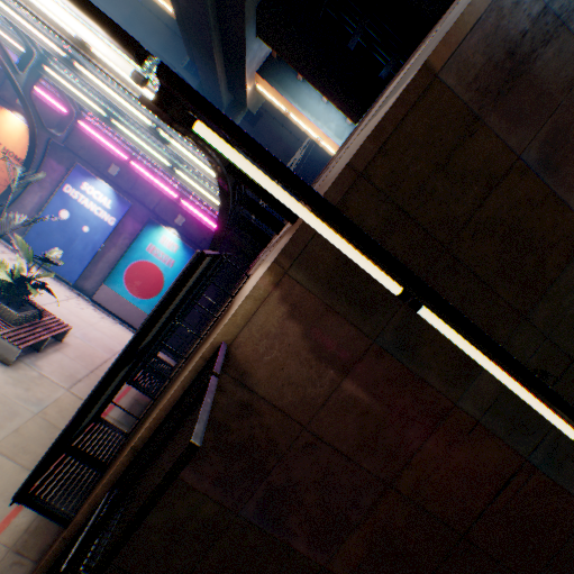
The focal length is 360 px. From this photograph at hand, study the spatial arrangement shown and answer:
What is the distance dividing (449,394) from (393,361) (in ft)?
3.22

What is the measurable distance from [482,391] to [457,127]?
11.6ft

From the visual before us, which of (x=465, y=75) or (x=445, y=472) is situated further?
(x=445, y=472)

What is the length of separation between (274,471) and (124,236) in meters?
13.8

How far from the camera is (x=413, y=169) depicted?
15.1 ft

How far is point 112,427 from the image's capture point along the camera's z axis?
296 inches

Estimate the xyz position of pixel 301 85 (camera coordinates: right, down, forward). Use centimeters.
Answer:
(82, -1098, 2050)

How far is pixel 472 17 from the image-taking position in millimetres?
4509

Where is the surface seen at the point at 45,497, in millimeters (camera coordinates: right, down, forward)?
(-3557, 3110, 5157)

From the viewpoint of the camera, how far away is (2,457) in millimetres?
6699

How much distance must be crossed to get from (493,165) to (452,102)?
0.95 meters

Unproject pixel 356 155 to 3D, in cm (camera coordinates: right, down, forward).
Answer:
(86, -160, 451)

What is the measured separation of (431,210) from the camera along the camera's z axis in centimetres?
466

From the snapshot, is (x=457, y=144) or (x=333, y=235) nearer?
(x=333, y=235)

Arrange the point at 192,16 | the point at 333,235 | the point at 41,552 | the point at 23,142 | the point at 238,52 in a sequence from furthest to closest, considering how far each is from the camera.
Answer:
the point at 238,52, the point at 192,16, the point at 23,142, the point at 41,552, the point at 333,235

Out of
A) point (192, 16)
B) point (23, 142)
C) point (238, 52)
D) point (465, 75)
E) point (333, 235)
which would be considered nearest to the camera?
point (333, 235)

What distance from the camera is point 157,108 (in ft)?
9.10

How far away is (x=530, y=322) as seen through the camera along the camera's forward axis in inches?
194

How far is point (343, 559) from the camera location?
497 cm

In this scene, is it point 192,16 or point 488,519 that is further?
point 192,16

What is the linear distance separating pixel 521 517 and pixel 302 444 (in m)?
3.64

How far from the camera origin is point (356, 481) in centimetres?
488

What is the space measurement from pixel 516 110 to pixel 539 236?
164 centimetres
